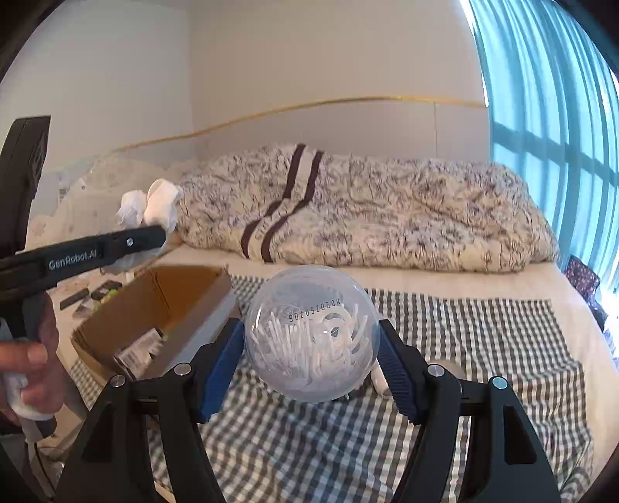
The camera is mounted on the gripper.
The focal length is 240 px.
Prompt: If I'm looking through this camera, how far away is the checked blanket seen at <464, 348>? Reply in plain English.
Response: Close to 33.0 cm.

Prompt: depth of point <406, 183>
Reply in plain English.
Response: Approximately 82.8 cm.

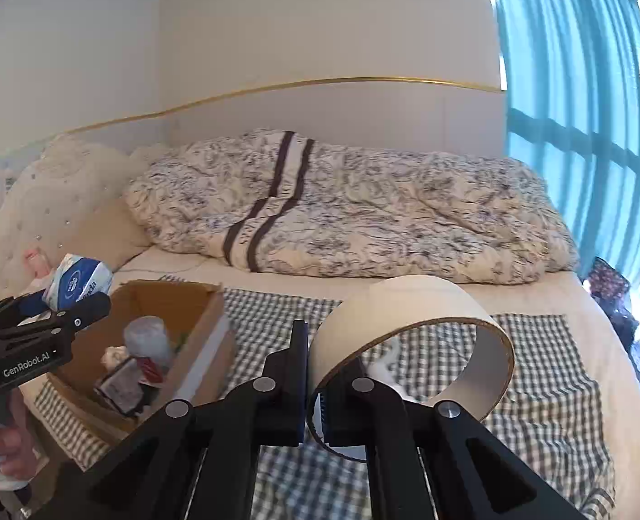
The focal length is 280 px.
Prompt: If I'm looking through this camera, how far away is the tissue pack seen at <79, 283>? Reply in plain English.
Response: Close to 14.8 cm.

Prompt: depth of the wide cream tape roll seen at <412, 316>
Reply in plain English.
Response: Approximately 8.4 cm.

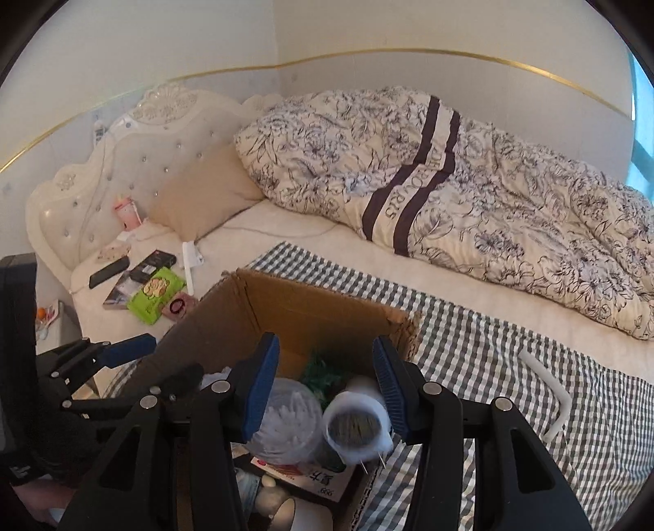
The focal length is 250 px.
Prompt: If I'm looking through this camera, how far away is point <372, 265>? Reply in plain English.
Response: Close to 52.8 cm.

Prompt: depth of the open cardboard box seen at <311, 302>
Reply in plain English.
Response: Approximately 27.1 cm.

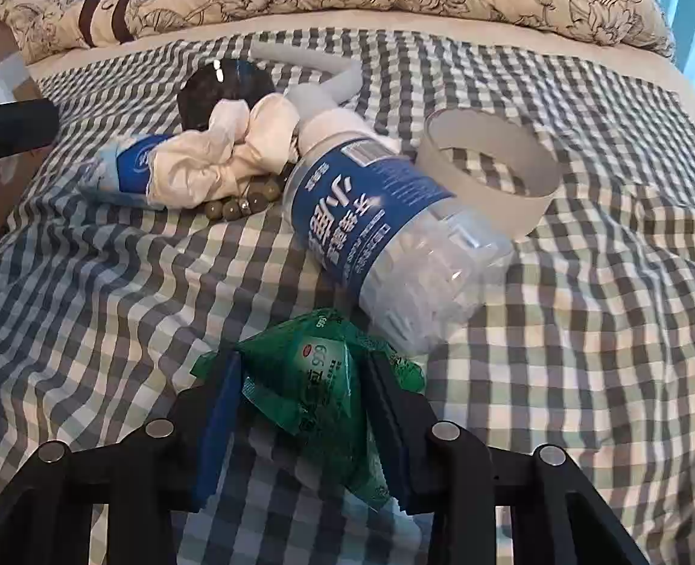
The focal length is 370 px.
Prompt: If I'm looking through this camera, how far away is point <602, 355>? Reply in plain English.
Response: Close to 15.0 cm.

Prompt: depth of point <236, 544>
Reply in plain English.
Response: Approximately 10.5 cm.

